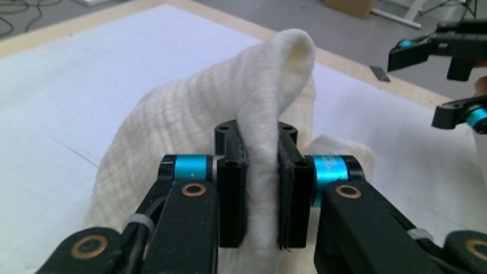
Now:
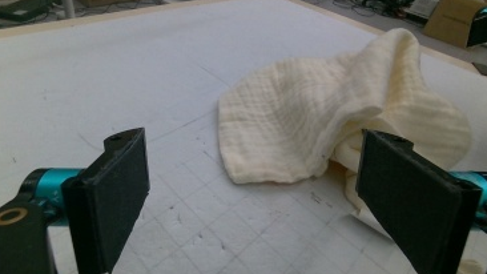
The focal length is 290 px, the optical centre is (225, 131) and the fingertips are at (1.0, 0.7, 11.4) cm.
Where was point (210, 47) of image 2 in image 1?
[87, 107]
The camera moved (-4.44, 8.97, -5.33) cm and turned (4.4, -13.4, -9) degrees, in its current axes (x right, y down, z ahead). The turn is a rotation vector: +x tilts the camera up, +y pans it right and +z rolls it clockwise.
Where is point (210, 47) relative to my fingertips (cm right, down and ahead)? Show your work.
In image 1: (87, 107)
Lens distortion: small
Without the rotation = (87, 107) rotated by (-4.4, 13.4, 9) degrees = (167, 116)
Disparity in y = 116 − 47 = 69 px
Pixels from centre = 116 − 131 = -15 px
Depth = (focal length × move down − pixels from centre × move ahead) ÷ disparity = (290 × 8.97 − (-15) × (-5.33)) ÷ 69 = (2601.3 − 79.95) ÷ 69 = 2521.35 ÷ 69 = 36.5 cm
Right of the camera ≈ -1.8 cm
Down from the camera ≈ -10.7 cm
From the fingertips = (right, down, depth) − fingertips = (-1.8, -10.7, 36.5) − (1.0, 0.7, 11.4) = (-2.8, -11.4, 25.1) cm
Would the fingertips close on that exact spot? no
